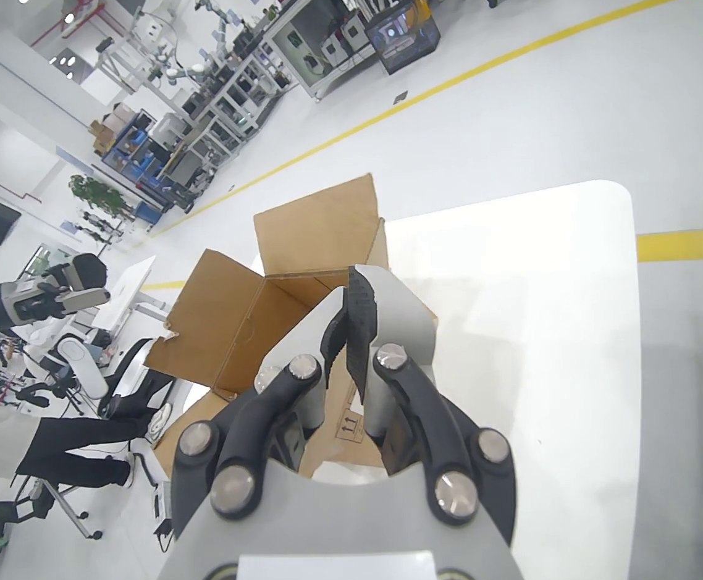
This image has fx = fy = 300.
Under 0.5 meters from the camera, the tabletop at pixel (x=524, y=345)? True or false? true
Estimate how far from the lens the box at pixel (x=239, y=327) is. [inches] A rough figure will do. about 22 inches
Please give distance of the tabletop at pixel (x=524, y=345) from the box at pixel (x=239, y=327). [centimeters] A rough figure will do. about 47 centimeters
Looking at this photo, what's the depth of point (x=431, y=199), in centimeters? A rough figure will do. about 159 centimeters
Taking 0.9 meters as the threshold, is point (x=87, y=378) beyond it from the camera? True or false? true
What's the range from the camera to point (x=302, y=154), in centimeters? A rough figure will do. about 311 centimeters
